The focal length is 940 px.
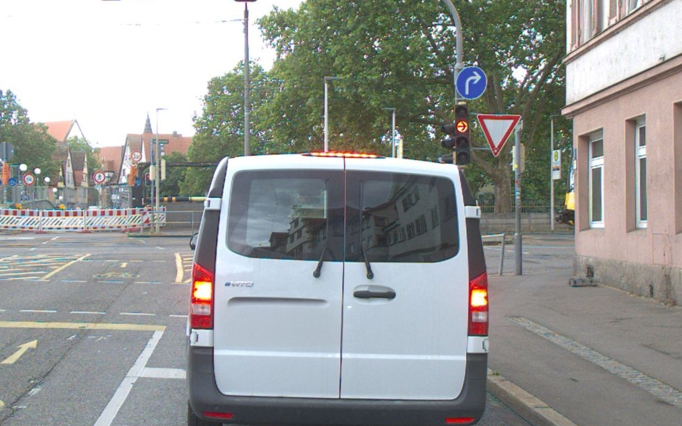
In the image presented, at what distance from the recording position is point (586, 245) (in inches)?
749

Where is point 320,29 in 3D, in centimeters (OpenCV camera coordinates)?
(-96, -807, 4309)

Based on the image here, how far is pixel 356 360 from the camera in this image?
542 cm

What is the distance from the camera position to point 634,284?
16219mm

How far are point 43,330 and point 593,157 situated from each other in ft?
39.8

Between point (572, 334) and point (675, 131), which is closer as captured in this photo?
point (572, 334)

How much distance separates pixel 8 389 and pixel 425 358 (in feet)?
13.4

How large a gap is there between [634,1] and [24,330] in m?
11.4

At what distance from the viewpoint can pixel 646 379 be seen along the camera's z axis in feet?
28.8

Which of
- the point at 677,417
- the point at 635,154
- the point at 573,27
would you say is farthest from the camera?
the point at 573,27

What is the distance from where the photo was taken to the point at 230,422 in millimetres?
5308

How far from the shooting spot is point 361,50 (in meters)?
42.2

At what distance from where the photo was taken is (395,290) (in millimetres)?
5503

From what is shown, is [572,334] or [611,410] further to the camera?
[572,334]

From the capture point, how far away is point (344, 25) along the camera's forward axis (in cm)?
4206

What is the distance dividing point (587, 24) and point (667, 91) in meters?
4.67

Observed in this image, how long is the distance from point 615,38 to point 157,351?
1071cm

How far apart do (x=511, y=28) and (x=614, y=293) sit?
96.7 feet

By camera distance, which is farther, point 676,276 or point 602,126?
point 602,126

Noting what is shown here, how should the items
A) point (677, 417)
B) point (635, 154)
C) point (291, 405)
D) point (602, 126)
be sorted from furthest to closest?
point (602, 126) → point (635, 154) → point (677, 417) → point (291, 405)

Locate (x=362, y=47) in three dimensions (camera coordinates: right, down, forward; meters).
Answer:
(0.94, -7.04, 41.81)

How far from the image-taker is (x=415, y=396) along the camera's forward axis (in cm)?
551

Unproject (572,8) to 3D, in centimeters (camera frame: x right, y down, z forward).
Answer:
(481, -406, 1983)
